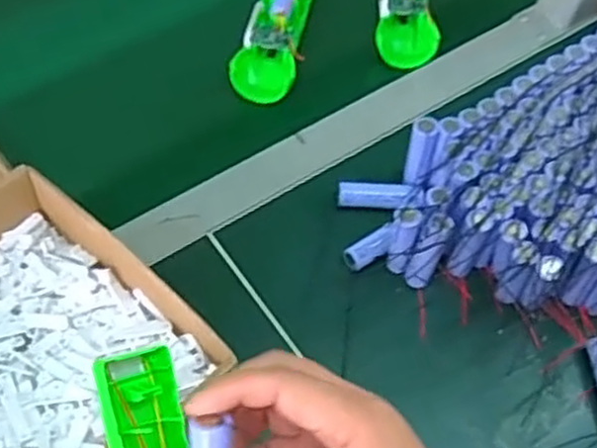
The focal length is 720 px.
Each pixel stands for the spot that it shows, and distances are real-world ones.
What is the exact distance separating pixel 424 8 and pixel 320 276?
10.87 inches

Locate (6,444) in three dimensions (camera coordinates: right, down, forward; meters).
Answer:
(-0.183, 0.138, 0.426)

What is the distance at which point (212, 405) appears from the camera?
11.79 inches

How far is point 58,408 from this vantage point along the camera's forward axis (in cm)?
44.8

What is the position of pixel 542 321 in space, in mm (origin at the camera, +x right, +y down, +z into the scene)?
(182, 76, 543)

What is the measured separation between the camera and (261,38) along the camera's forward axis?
0.656 metres

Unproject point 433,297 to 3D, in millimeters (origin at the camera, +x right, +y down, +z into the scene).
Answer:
(101, 57, 544)

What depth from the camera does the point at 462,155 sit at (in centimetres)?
53.7

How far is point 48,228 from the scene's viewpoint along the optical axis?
20.66 inches

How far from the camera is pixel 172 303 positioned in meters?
0.457

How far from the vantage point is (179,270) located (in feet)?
1.802

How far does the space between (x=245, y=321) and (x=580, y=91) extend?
1.003 ft

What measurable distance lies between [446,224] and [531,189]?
71mm

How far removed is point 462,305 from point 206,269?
0.639 ft

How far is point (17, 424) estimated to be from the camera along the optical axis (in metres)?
0.436

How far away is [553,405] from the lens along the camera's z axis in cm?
50.6
